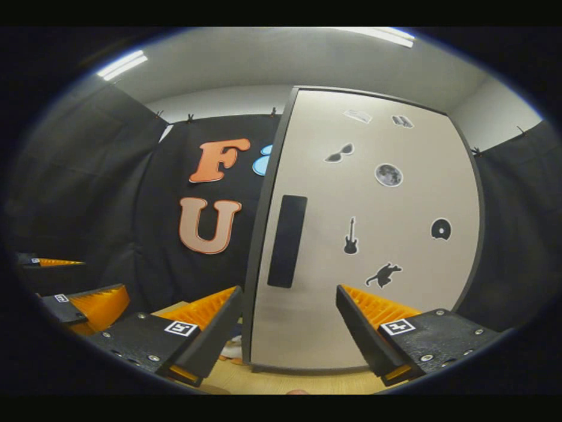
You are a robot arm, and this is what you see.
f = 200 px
the surface at (299, 287) vs the surface at (276, 164), which is further away
Ranking the surface at (299, 287) and the surface at (276, 164) by depth, the farther comes out as the surface at (276, 164).
Estimate depth: the surface at (353, 243).
The surface at (353, 243) lies at roughly 0.241 m from the camera.
So how far is the surface at (311, 124) from the surface at (298, 112)?
The estimated distance from the surface at (298, 112) to the surface at (311, 124) is 0.048 m.
